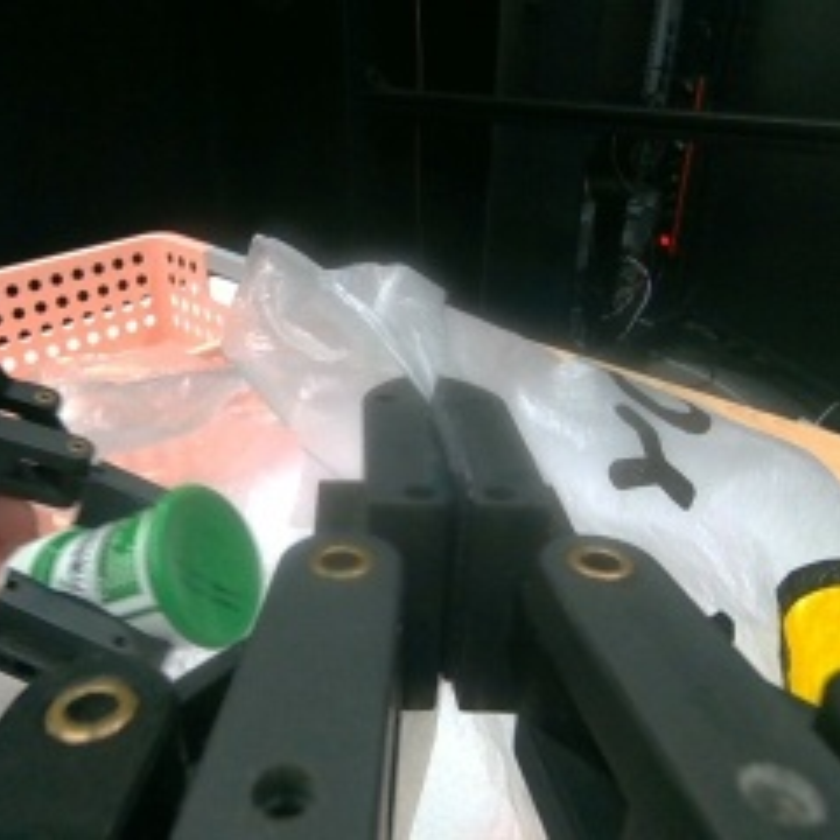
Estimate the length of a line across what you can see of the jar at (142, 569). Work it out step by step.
Physical size: about 3.1 cm
Endpoints: (120, 617), (181, 487)
Size in the image = sqrt((181 - 120)^2 + (617 - 487)^2) = 144 px
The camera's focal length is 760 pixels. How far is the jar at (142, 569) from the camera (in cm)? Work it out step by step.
Depth = focal length * physical size / size in the image = 760 * 3.1 / 144 = 16.4 cm
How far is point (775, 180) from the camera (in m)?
1.67
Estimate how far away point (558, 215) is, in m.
1.70
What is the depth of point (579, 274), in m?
1.87
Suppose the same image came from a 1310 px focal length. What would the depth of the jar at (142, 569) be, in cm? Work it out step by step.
Depth = focal length * physical size / size in the image = 1310 * 3.1 / 144 = 28.2 cm
